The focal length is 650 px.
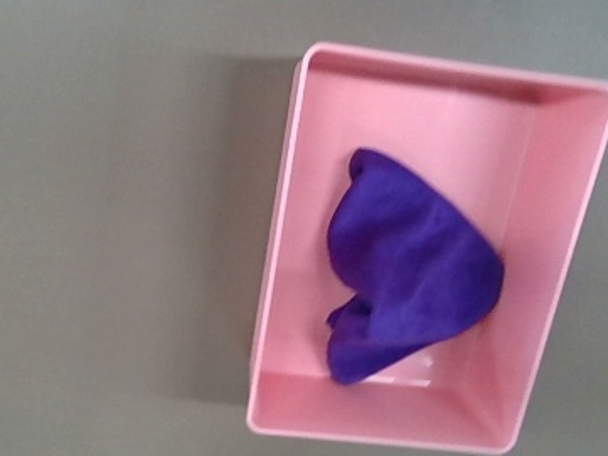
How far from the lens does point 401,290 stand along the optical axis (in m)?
0.589

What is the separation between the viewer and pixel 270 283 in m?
0.520

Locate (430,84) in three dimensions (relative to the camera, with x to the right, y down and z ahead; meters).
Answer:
(0.108, -0.124, 0.597)

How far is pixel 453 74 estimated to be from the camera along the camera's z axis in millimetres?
551

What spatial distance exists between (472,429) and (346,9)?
39.2 cm

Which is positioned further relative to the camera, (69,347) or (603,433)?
(603,433)

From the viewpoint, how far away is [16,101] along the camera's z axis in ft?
1.788

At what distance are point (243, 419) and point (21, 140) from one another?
0.349 metres

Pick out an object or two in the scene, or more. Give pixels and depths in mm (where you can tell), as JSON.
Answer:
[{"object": "pink bin", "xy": [273, 286]}, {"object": "cloth", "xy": [410, 270], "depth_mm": 595}]

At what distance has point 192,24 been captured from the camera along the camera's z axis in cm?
55.4

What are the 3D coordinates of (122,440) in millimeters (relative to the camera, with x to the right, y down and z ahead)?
(-187, 219, 643)

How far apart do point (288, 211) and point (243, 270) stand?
7.1 centimetres

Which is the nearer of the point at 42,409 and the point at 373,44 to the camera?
the point at 373,44

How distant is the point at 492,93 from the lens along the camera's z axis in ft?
1.993

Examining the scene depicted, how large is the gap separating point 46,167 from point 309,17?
0.263 metres

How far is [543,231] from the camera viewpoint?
0.582 m

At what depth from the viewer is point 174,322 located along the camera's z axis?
2.031 ft

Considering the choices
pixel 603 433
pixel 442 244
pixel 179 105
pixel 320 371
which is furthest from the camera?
pixel 603 433
